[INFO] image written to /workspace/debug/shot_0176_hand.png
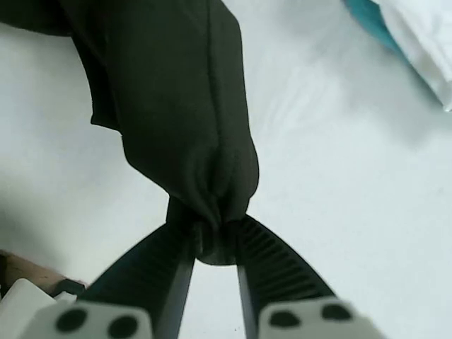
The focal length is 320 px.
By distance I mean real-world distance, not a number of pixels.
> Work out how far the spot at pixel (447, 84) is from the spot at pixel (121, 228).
As the crow flies, the spot at pixel (447, 84) to the spot at pixel (121, 228) is 8.3in.
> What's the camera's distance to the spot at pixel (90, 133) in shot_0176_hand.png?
From the look of it, the spot at pixel (90, 133) in shot_0176_hand.png is 7.6in from the camera.
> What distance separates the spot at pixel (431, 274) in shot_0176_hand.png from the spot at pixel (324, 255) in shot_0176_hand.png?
The spot at pixel (431, 274) in shot_0176_hand.png and the spot at pixel (324, 255) in shot_0176_hand.png sit about 4.0in from each other.
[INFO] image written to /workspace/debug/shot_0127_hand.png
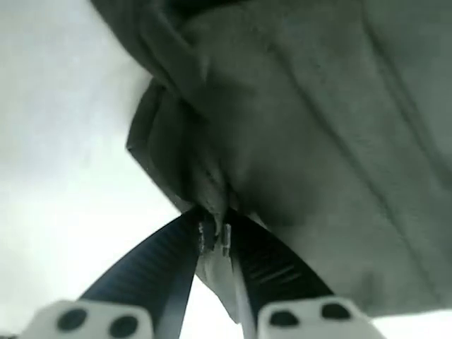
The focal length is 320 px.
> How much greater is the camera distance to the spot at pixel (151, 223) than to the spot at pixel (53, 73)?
The spot at pixel (151, 223) is more remote from the camera than the spot at pixel (53, 73) by 1.1in.
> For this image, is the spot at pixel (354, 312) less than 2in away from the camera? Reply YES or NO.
NO.
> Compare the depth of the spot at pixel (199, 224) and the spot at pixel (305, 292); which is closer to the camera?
Between the spot at pixel (305, 292) and the spot at pixel (199, 224), the nearer to the camera turns out to be the spot at pixel (305, 292).
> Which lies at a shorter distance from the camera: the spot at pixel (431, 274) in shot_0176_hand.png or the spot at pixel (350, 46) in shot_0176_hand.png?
Checking the spot at pixel (431, 274) in shot_0176_hand.png against the spot at pixel (350, 46) in shot_0176_hand.png, the one with less depth is the spot at pixel (350, 46) in shot_0176_hand.png.
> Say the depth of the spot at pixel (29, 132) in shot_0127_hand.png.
In camera coordinates, the spot at pixel (29, 132) in shot_0127_hand.png has a depth of 5.0in.
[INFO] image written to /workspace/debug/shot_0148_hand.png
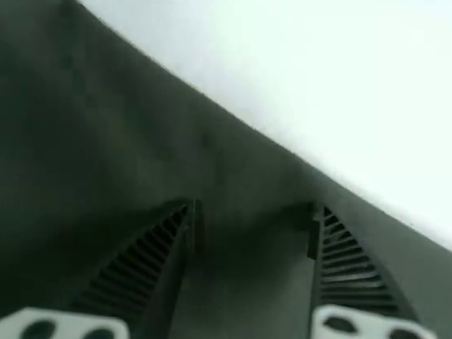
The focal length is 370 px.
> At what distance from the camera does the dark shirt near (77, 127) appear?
From where the picture was taken, the dark shirt near (77, 127) is about 5.6in away.
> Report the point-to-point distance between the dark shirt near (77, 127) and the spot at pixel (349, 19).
Taking depth into account, the dark shirt near (77, 127) and the spot at pixel (349, 19) are 4.7in apart.
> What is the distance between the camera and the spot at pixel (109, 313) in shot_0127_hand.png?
The estimated depth of the spot at pixel (109, 313) in shot_0127_hand.png from the camera is 2.9in.
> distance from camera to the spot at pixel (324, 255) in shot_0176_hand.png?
From the lens, the spot at pixel (324, 255) in shot_0176_hand.png is about 9.8in away.
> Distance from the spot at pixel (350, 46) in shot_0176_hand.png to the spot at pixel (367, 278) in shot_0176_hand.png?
The actual distance between the spot at pixel (367, 278) in shot_0176_hand.png and the spot at pixel (350, 46) in shot_0176_hand.png is close to 7.1in.
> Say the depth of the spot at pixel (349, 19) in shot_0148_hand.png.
From where the picture was taken, the spot at pixel (349, 19) in shot_0148_hand.png is about 6.1in away.
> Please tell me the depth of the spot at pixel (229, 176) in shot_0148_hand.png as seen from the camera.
The z-distance from the camera to the spot at pixel (229, 176) in shot_0148_hand.png is 5.8in.
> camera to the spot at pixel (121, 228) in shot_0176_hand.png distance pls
The range from the camera to the spot at pixel (121, 228) in shot_0176_hand.png is 8.5in.
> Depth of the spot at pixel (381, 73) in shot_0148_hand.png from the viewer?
From the look of it, the spot at pixel (381, 73) in shot_0148_hand.png is 6.1in from the camera.
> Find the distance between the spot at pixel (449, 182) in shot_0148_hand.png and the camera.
The distance from the camera to the spot at pixel (449, 182) in shot_0148_hand.png comes out to 6.1in.
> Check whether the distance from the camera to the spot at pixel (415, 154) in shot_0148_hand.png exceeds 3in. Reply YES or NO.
YES.
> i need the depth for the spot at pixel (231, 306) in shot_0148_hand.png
Measured from the camera, the spot at pixel (231, 306) in shot_0148_hand.png is 5.7in away.
